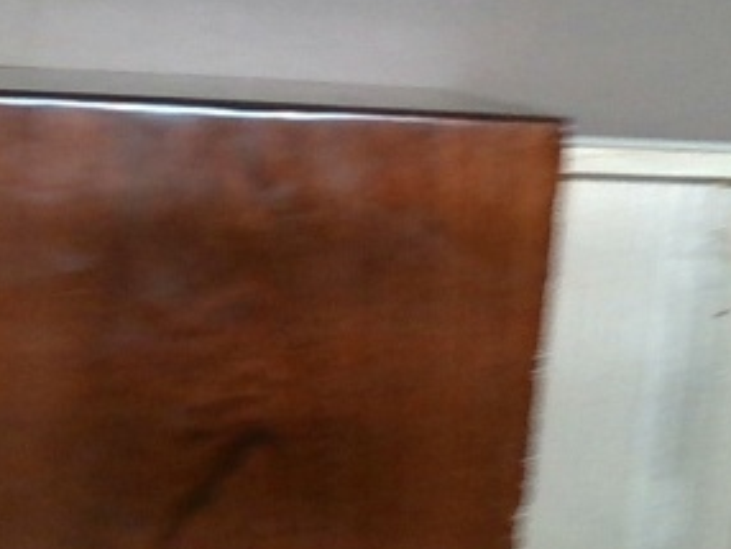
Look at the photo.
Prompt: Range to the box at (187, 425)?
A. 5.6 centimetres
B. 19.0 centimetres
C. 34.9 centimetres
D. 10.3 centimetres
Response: C. 34.9 centimetres

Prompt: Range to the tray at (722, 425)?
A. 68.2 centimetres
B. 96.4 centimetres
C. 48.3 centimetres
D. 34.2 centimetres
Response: C. 48.3 centimetres

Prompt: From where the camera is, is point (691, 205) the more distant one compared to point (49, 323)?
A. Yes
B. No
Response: A. Yes

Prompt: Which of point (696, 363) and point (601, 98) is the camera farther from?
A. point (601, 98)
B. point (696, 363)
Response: A. point (601, 98)

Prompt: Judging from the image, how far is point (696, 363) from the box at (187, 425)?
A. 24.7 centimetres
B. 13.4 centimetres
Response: A. 24.7 centimetres

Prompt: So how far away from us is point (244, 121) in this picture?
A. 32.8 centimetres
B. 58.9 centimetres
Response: A. 32.8 centimetres

